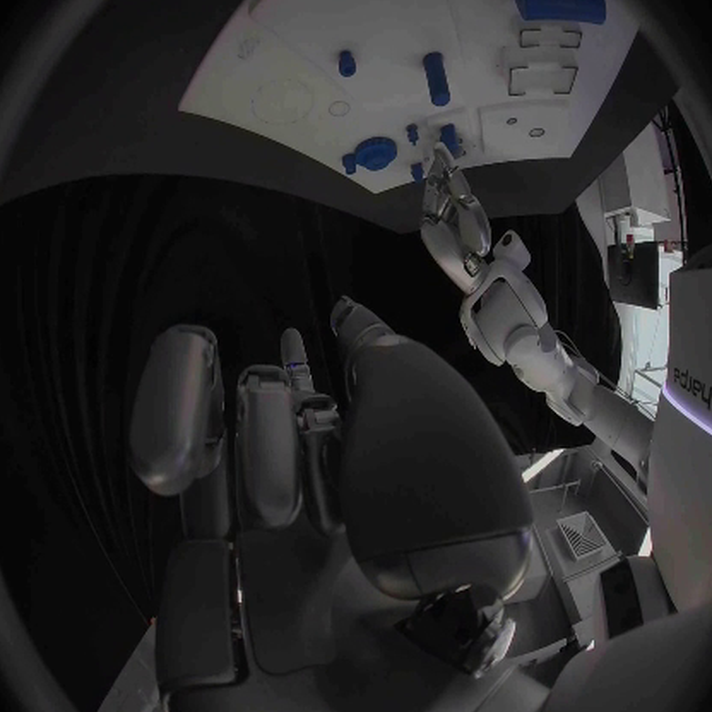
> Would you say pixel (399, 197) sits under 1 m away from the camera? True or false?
true
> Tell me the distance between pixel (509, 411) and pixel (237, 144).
1.382 m
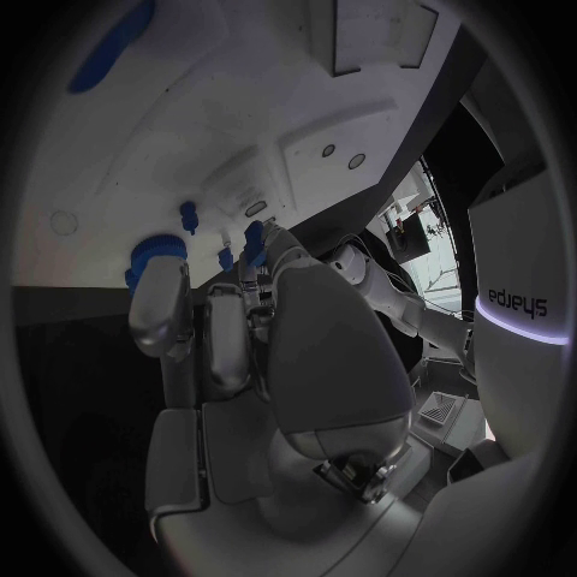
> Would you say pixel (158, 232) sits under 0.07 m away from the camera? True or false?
false
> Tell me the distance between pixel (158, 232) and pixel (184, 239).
0.035 m
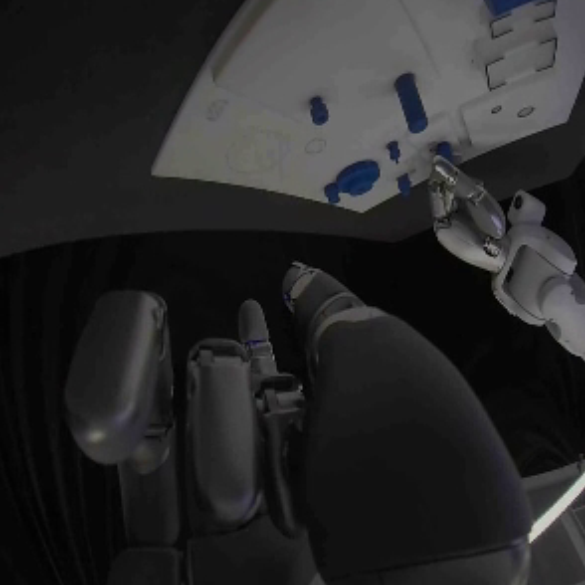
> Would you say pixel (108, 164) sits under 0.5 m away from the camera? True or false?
true
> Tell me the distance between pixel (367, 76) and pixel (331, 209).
0.296 m
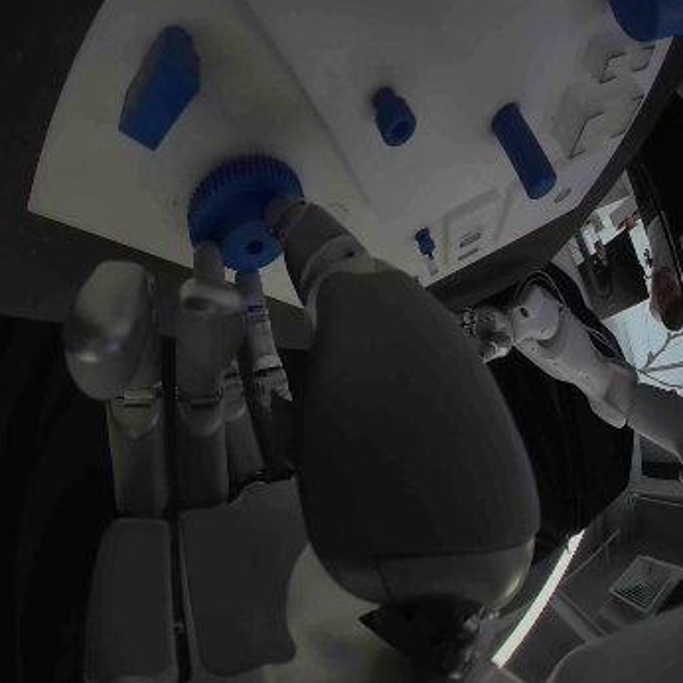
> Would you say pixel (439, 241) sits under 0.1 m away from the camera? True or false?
false
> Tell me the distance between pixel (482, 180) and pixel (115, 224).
0.237 m
